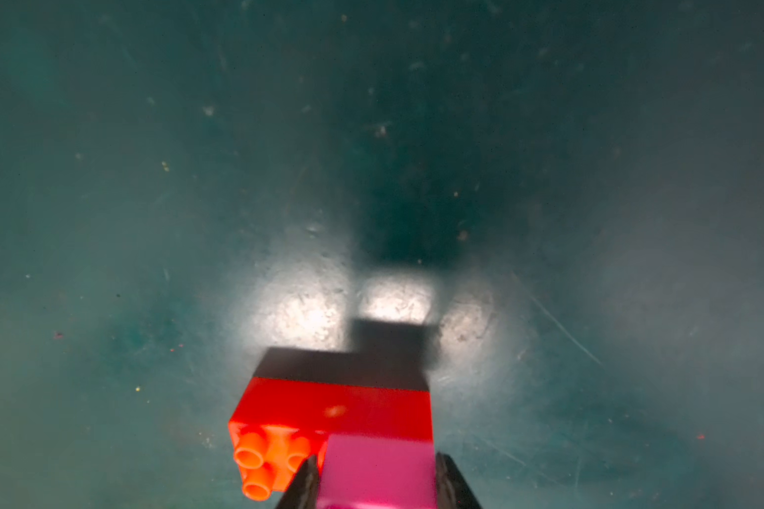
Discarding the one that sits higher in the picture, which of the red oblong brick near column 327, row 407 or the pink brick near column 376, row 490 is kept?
the pink brick
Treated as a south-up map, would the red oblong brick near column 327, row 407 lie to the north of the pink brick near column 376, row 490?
no
